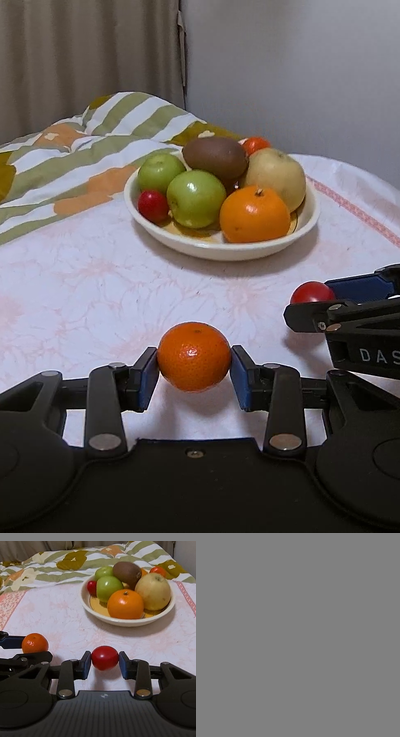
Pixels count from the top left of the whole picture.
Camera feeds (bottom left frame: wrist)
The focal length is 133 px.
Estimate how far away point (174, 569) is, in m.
0.674
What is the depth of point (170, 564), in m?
0.727
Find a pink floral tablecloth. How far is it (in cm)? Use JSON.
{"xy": [59, 613], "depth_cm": 27.5}
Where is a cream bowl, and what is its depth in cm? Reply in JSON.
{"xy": [130, 622], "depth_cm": 19.4}
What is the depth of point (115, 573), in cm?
24.9
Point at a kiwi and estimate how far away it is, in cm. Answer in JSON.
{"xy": [127, 572], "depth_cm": 23.2}
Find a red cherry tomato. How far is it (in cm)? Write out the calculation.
Location: (104, 657)
Edge pixels: (102, 645), (107, 670)
Apparent size = √((107 - 102)² + (670 - 645)²) = 25 px
Actual size ≈ 2.7 cm
Distance = focal length × actual size / apparent size = 133 × 2.7 / 25 = 14.4 cm
